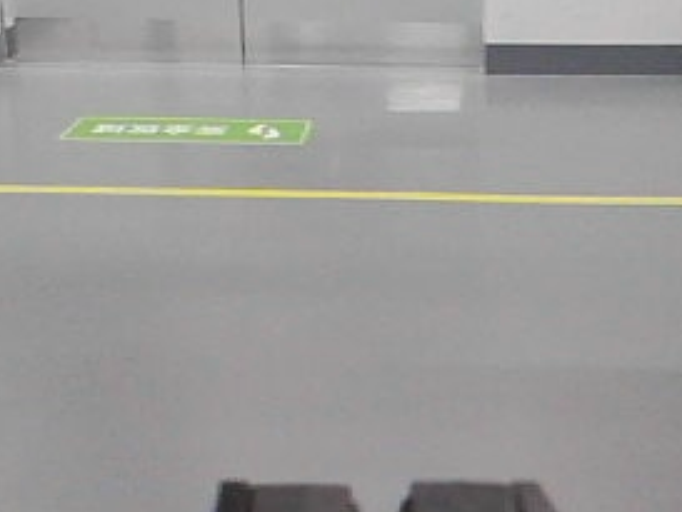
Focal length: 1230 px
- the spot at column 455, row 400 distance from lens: 2.122 m
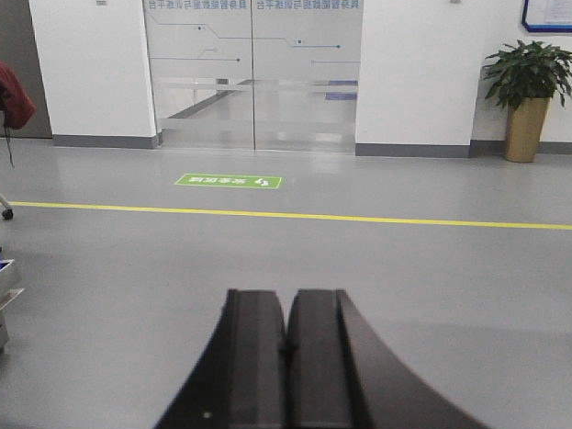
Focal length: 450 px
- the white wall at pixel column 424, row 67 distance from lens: 3.621 m
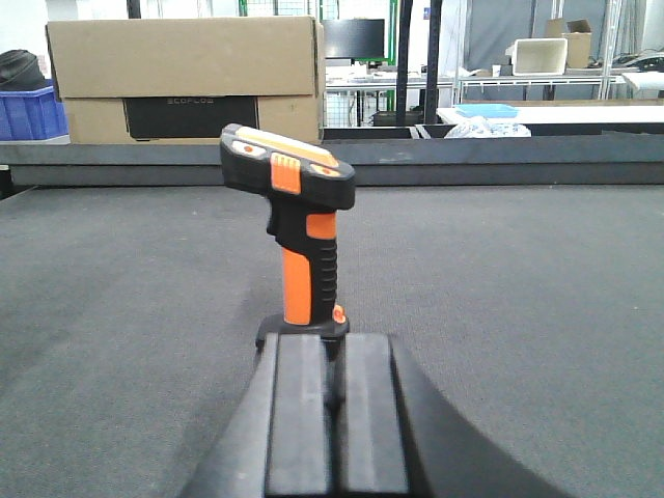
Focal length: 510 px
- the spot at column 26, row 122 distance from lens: 1.667 m
